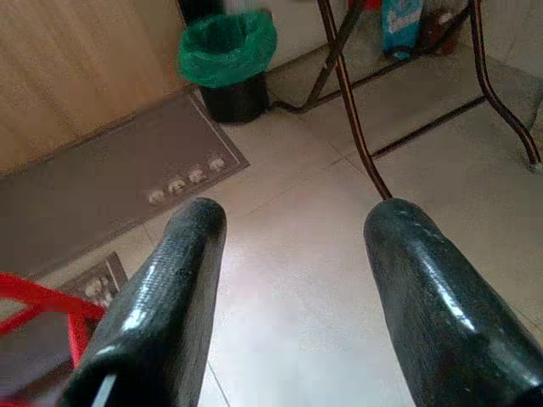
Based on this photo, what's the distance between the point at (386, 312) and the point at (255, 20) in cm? 107.9
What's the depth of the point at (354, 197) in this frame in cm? 91.3
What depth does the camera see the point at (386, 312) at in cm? 8.7
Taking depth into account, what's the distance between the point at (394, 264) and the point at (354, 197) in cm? 85.2
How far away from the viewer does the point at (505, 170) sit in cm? 89.5
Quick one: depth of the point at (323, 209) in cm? 90.6
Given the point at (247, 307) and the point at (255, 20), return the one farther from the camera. point at (255, 20)
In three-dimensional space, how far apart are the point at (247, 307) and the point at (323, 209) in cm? 31.3
